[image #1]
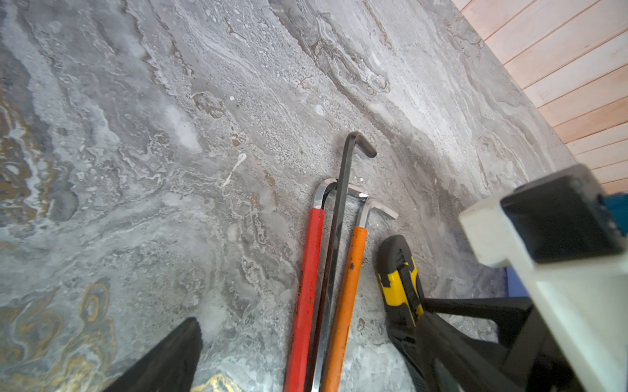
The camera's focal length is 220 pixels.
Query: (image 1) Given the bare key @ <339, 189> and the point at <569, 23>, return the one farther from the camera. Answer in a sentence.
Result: Depth comparison of the bare key @ <339, 189> and the point at <569, 23>: the farther is the point at <569, 23>.
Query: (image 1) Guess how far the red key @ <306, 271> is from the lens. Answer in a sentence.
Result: The range from the camera to the red key @ <306, 271> is 0.154 meters.
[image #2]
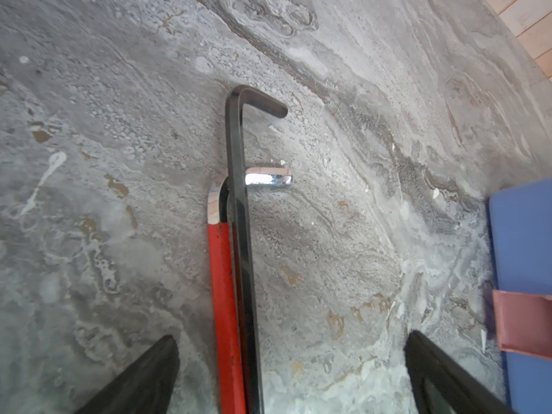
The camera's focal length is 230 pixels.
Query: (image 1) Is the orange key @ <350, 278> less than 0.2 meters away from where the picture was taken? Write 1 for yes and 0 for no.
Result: 1
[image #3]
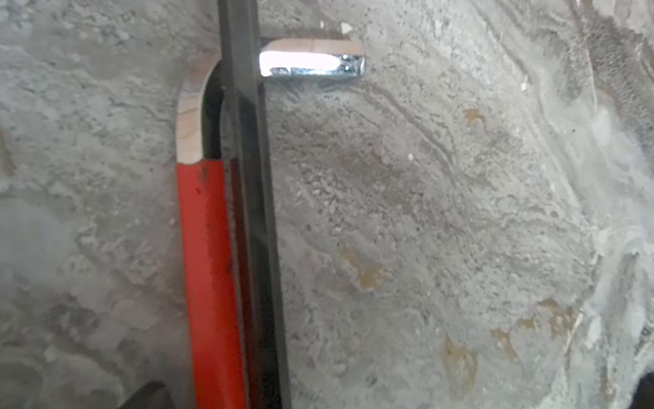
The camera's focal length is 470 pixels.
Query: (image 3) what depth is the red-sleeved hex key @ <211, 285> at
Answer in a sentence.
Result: Seen from the camera, the red-sleeved hex key @ <211, 285> lies at a depth of 0.113 meters.
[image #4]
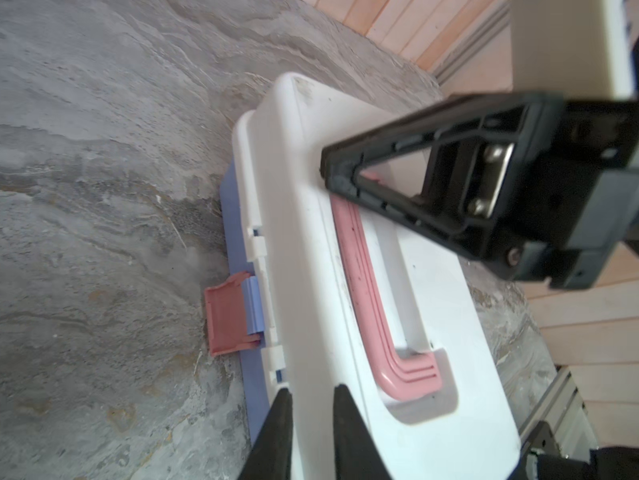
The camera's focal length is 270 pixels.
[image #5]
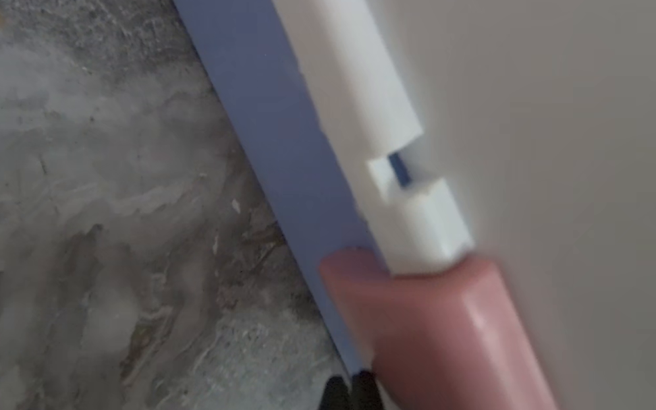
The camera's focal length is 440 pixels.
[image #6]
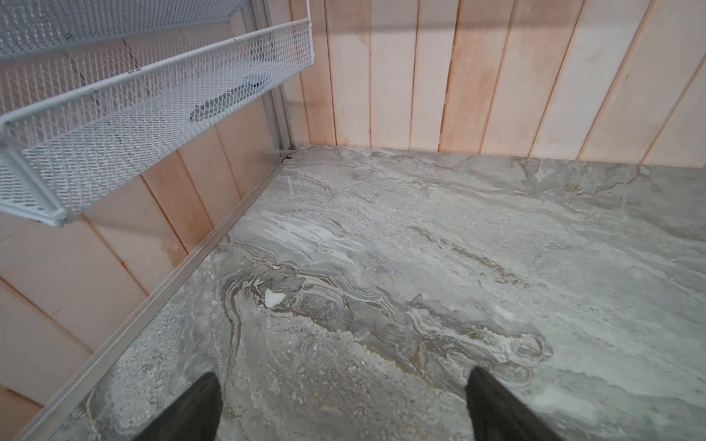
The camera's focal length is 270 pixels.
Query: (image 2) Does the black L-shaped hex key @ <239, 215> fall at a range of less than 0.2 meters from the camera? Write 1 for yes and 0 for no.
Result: 1
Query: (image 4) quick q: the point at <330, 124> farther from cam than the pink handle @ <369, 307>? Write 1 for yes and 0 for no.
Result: 1
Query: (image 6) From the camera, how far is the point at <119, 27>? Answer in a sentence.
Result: The point at <119, 27> is at a depth of 0.238 meters.
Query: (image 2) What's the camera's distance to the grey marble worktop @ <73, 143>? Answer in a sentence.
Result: The grey marble worktop @ <73, 143> lies at roughly 0.112 meters from the camera.
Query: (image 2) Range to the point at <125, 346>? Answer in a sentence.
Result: The range from the camera to the point at <125, 346> is 0.104 meters.
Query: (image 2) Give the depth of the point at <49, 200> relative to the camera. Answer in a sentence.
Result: The depth of the point at <49, 200> is 0.105 meters.
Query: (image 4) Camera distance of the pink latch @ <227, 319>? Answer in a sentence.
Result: Along the camera's viewing axis, the pink latch @ <227, 319> is 0.186 meters out.
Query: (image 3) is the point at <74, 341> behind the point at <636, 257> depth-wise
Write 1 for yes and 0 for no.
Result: 0
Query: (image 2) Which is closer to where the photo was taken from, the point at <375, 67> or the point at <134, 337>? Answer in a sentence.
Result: Between the point at <375, 67> and the point at <134, 337>, the one closer to the camera is the point at <134, 337>.
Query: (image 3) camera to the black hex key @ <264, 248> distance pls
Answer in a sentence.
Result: From the lens, the black hex key @ <264, 248> is about 0.116 meters away.
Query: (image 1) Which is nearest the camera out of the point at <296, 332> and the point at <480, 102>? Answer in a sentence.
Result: The nearer to the camera, of the point at <296, 332> and the point at <480, 102>, is the point at <296, 332>.
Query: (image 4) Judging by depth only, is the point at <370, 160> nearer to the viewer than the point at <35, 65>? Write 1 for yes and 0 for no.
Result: 1
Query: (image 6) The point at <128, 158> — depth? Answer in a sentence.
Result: The camera sees the point at <128, 158> at a depth of 0.174 meters.
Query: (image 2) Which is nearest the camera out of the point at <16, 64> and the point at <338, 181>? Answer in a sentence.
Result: In the comparison between the point at <16, 64> and the point at <338, 181>, the closer to the camera is the point at <16, 64>.
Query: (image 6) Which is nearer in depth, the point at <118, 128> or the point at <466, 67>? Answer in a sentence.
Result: Looking at the point at <118, 128> and the point at <466, 67>, what sits nearer the lens is the point at <118, 128>.
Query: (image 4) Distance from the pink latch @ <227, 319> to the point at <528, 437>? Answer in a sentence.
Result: The estimated distance from the pink latch @ <227, 319> to the point at <528, 437> is 0.505 meters.
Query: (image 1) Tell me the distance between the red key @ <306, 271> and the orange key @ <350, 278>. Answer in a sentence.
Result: The red key @ <306, 271> and the orange key @ <350, 278> sit about 0.038 meters from each other.
